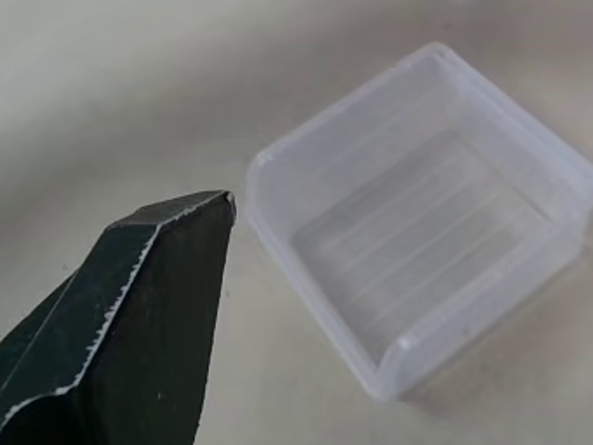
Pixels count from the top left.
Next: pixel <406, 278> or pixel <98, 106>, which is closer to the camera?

Pixel <406, 278>

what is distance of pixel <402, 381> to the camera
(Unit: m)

0.243 meters

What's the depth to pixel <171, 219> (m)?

0.082 meters

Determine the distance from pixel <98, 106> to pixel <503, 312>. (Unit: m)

0.234 meters

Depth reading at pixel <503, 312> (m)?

0.246 meters

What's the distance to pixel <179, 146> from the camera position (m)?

0.336 meters

